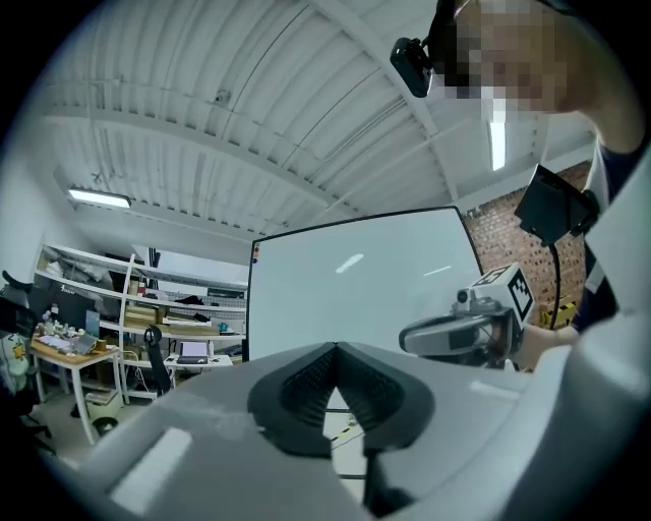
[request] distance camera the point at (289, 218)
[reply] 239.7 centimeters.
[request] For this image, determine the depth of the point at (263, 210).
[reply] 214.4 centimeters.
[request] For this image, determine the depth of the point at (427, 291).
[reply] 55.6 centimeters.
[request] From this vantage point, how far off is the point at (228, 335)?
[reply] 183.5 centimeters.
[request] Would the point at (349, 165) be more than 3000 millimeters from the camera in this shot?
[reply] No.
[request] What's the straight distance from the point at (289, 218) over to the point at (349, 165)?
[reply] 125.8 centimeters.
